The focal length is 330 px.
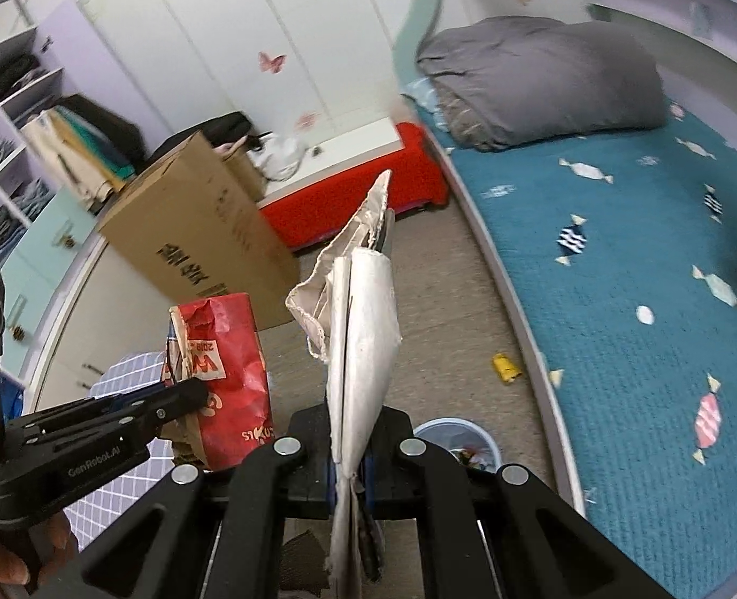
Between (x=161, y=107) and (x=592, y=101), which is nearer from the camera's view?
(x=592, y=101)

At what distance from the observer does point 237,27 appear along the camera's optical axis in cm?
97.7

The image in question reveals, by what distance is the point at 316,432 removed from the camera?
0.086m

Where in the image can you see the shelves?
(1, 147)

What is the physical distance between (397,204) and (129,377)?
4.049 feet

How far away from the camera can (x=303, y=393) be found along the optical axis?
1176mm

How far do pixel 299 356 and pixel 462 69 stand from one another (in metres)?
1.217

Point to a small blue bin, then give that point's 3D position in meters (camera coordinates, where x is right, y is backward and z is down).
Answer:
[455,441], at (0.223, -0.756, 0.355)

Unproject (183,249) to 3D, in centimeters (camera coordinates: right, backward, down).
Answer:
(-66.5, -104.7, -18.2)

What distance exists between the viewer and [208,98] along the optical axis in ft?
3.997

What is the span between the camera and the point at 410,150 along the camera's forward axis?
1233 millimetres

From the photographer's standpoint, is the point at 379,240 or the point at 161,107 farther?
the point at 161,107

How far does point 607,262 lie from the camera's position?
571mm

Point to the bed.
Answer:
(643,313)

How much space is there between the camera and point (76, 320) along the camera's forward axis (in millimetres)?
779

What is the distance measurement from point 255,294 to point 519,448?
1102 mm

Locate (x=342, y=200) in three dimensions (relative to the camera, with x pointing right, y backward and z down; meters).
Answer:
(-0.111, -1.372, -0.426)

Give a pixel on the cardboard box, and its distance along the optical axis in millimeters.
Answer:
[199, 232], 1012 millimeters

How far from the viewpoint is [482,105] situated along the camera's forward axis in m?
0.804

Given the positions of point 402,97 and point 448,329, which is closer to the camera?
point 448,329

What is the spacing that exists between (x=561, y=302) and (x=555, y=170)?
0.450 metres
